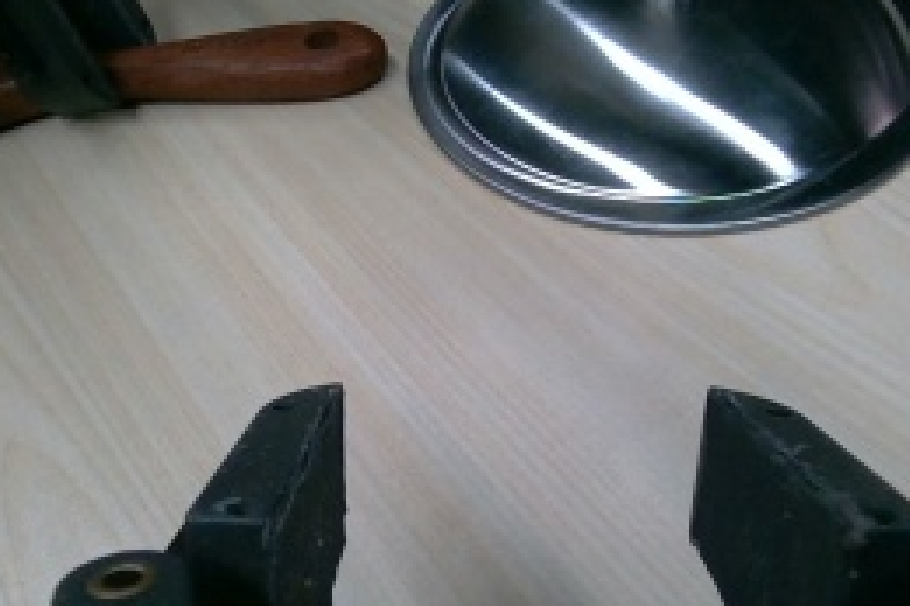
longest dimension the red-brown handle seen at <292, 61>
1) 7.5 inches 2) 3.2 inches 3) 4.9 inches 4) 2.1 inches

2

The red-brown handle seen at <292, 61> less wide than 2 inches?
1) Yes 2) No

1

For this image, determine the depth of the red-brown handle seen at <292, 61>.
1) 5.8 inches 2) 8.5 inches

2

